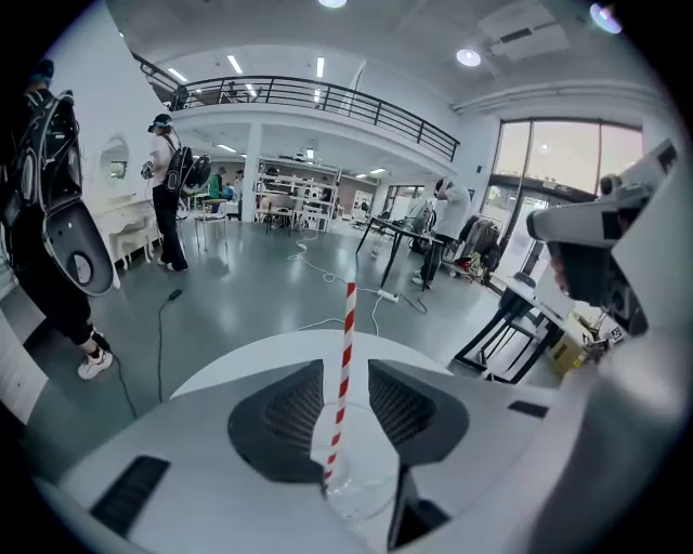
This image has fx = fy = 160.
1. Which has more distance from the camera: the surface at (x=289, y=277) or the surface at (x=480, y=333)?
the surface at (x=289, y=277)
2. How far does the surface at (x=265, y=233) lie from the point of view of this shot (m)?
about 3.18m
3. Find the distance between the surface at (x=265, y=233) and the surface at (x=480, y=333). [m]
about 3.74m
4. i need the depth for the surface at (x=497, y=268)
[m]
about 2.96m
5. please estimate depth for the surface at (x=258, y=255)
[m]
about 2.14m
